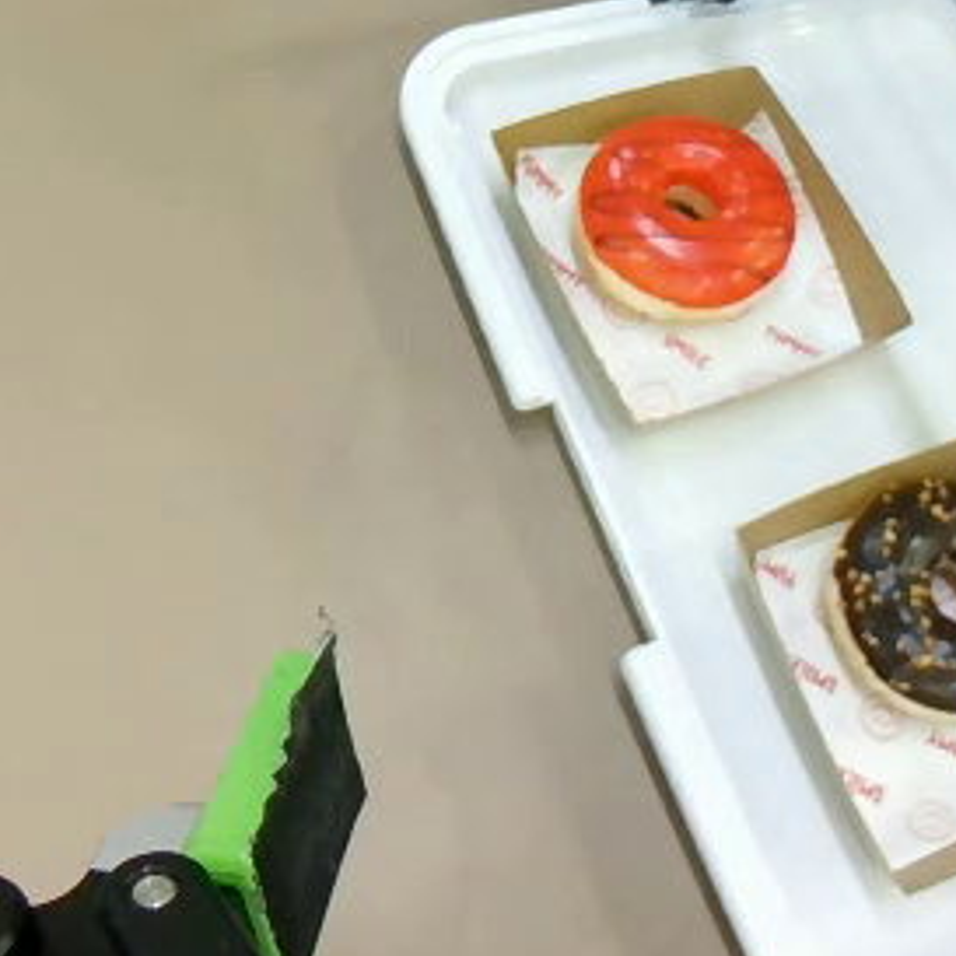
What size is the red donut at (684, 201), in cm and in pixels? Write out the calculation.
Actual size ~ 8.7 cm
Edges: (579, 217), (793, 217)
Size in pixels = 793 - 579 = 214 px
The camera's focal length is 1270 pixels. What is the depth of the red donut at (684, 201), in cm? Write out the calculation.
Distance from the camera = focal length * actual size / size in pixels = 1270 * 8.7 / 214 = 51.6 cm
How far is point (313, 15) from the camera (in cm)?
56.1
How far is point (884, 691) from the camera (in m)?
0.44
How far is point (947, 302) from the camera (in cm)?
55.0
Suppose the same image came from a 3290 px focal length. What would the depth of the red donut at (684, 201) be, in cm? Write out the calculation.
Distance from the camera = focal length * actual size / size in pixels = 3290 * 8.7 / 214 = 133.8 cm
